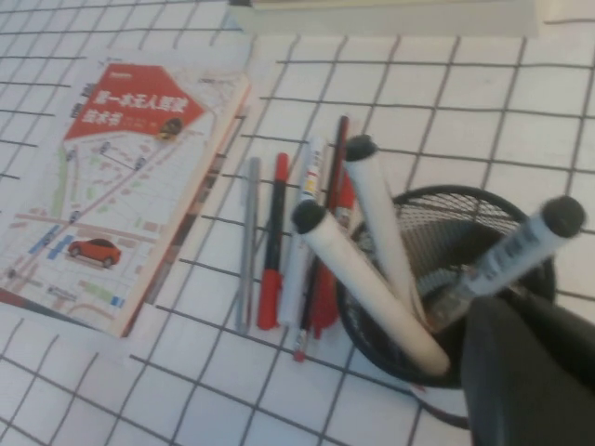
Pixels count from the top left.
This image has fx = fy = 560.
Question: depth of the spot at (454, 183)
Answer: It's 14.6 in away.

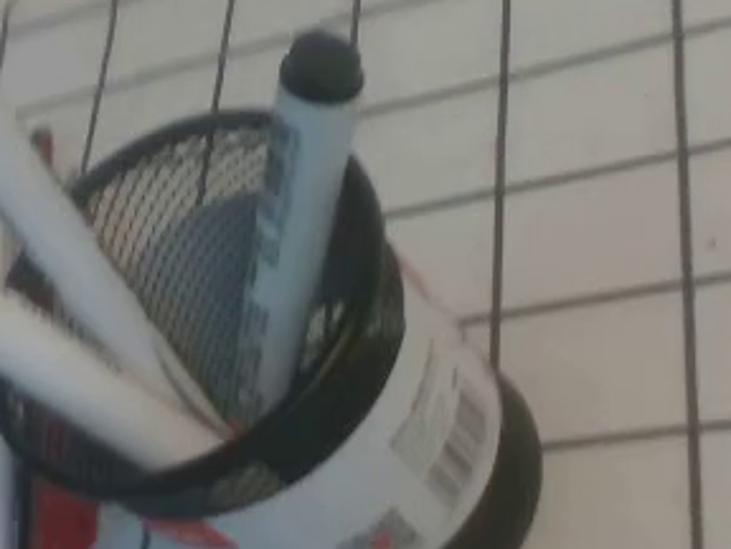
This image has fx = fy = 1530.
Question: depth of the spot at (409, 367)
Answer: It's 11.7 in away.

